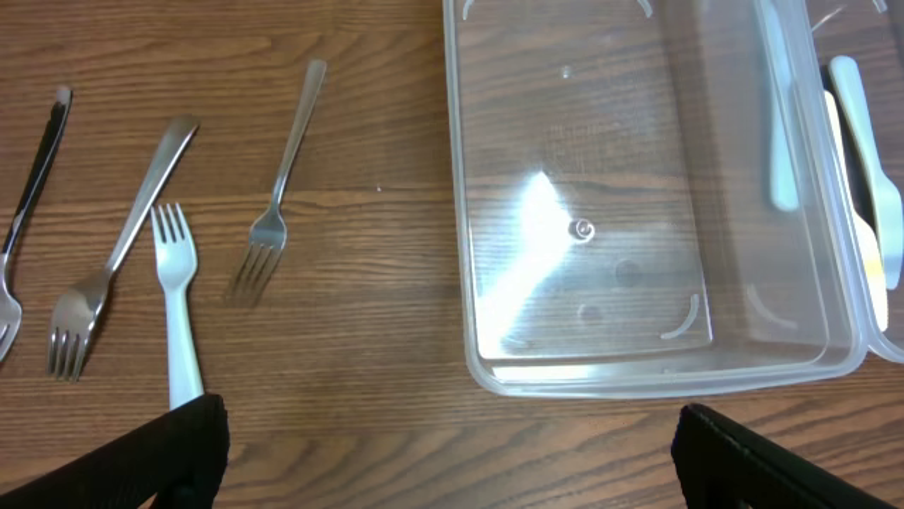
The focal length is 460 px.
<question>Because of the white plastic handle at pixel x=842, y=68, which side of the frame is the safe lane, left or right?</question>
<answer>Left</answer>
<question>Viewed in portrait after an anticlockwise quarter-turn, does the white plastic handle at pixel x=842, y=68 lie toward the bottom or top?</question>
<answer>Top</answer>
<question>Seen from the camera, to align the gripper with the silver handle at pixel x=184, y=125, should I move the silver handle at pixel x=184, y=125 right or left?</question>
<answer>Right</answer>
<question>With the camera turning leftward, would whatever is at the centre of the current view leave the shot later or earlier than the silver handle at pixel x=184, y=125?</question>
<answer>Earlier</answer>
